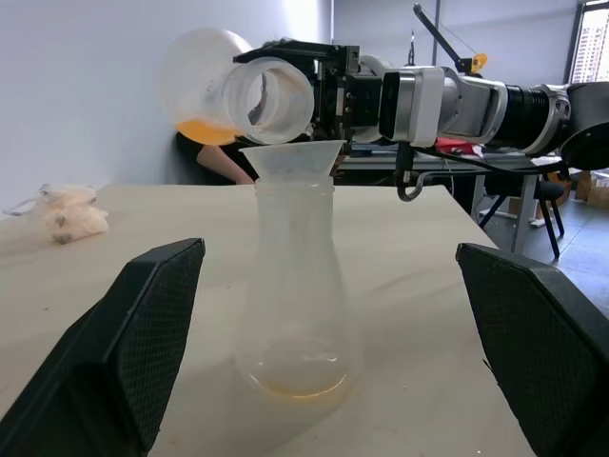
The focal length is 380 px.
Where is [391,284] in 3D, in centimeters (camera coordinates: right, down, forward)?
(8.8, 5.2, 36.9)

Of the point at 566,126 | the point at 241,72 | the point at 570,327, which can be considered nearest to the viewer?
the point at 570,327

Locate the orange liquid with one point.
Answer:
(202, 129)

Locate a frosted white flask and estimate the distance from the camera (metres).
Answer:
(233,86), 0.220 metres

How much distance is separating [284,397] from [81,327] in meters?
0.185

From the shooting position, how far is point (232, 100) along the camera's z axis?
22.3 centimetres

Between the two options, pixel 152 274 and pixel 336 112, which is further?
pixel 336 112

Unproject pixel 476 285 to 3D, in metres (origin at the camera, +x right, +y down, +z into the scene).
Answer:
(0.043, 0.013, 0.093)

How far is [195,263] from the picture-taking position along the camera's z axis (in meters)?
0.095

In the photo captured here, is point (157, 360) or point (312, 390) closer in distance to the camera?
point (157, 360)

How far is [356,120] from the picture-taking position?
0.248m

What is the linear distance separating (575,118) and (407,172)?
5.64 inches

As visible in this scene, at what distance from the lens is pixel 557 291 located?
68 mm

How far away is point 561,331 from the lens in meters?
0.063

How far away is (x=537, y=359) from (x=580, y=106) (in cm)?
32.0

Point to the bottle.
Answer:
[293,287]

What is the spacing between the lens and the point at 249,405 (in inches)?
8.63

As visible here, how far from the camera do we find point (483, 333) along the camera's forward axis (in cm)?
8.9

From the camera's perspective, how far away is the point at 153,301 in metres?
0.069

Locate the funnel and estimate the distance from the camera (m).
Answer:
[293,160], 0.189 m

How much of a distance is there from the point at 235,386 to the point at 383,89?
0.212 metres
